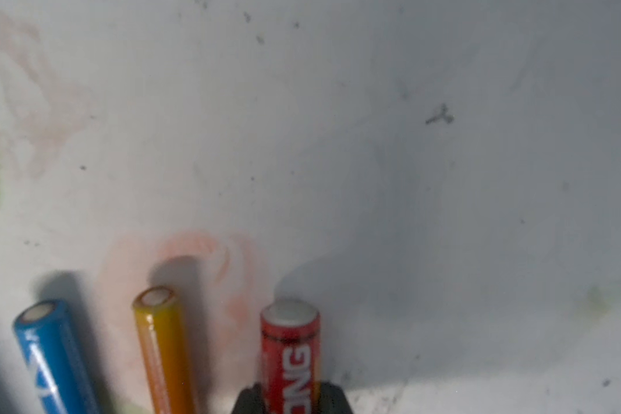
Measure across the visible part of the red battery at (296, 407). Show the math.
Real span ~ 1.1 cm
Endpoints: (265, 407), (318, 407)
Apparent span = 318 - 265 = 53 px
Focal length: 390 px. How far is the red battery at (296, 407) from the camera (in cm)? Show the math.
Distance = focal length * real span / apparent span = 390 * 1.1 / 53 = 8.1 cm
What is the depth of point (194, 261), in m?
0.090
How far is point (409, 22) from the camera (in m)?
0.079
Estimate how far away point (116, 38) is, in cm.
7.7
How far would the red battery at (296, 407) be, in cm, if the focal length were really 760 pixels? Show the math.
Distance = focal length * real span / apparent span = 760 * 1.1 / 53 = 15.8 cm
